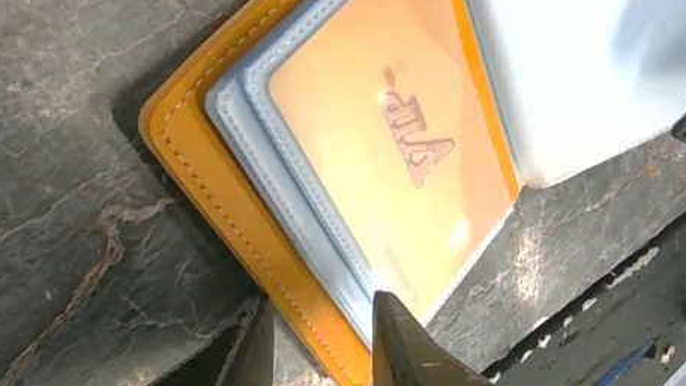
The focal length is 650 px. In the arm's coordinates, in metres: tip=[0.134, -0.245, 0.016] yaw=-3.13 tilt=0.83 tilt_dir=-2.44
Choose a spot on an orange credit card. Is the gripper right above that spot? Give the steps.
Orange credit card: pixel (382, 98)
Where the gripper would land: (311, 303)
Gap right in the picture ~ 0.017 m
Gap up in the picture ~ 0.046 m
Picture right, in the arm's axes = (cos(yaw), sin(yaw)) = (cos(-3.13), sin(-3.13)) = (-1.000, -0.012)
Picture up, in the arm's axes = (-sin(yaw), cos(yaw)) = (0.012, -1.000)
Move = gap right * picture right + gap up * picture up = 0.017 * (-1.000, -0.012) + 0.046 * (0.012, -1.000) = (-0.016, -0.046) m
Target = tip + move = (0.134, -0.245) + (-0.016, -0.046) = (0.118, -0.291) m
Distance to move = sqrt((-0.016)**2 + (-0.046)**2) = 0.049 m
Lined up (within 0.02 m)? 0.049 >= 0.02, so no
